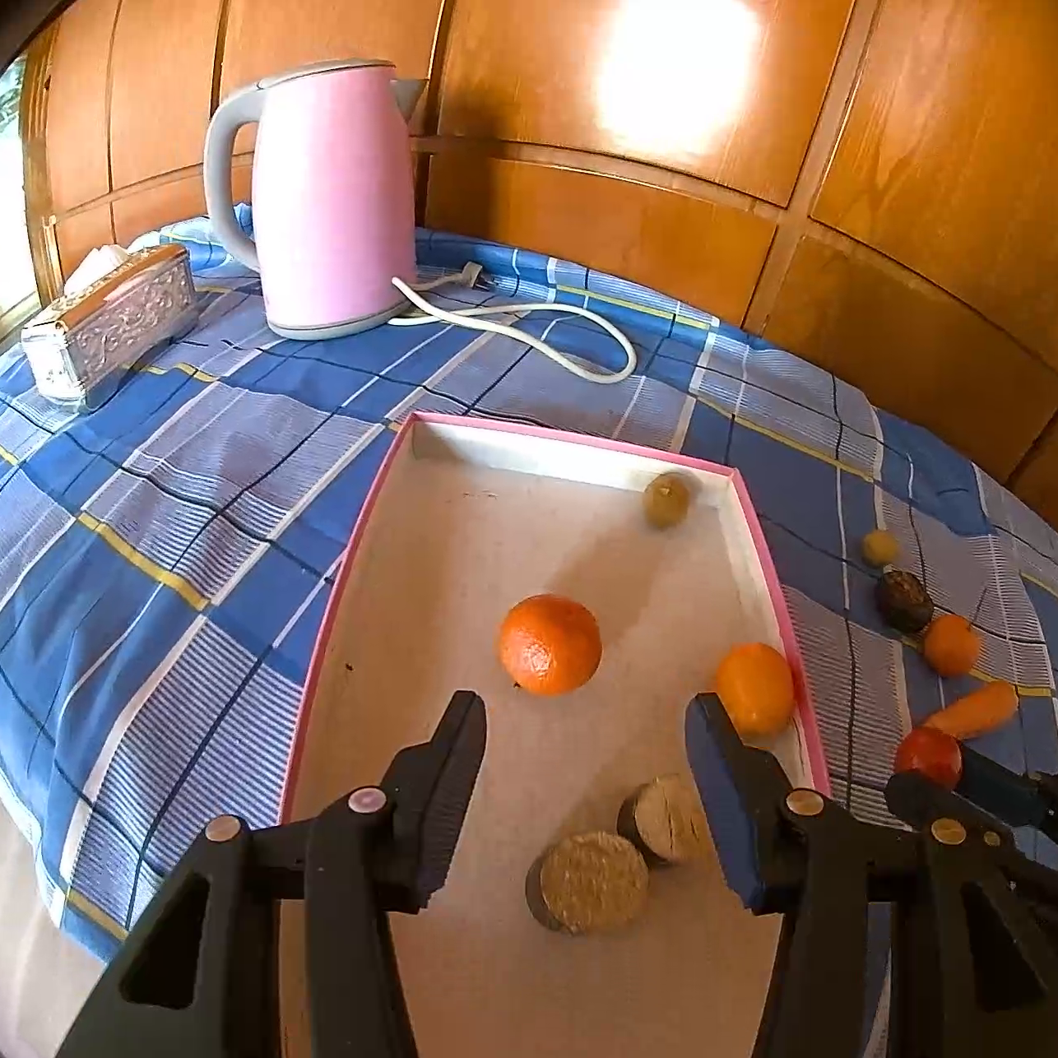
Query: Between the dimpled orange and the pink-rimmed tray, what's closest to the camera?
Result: dimpled orange
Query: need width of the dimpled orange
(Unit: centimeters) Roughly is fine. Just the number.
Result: 4
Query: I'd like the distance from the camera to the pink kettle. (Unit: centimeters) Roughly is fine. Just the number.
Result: 26
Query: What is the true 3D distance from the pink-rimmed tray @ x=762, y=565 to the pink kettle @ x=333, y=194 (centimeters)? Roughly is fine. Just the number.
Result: 39
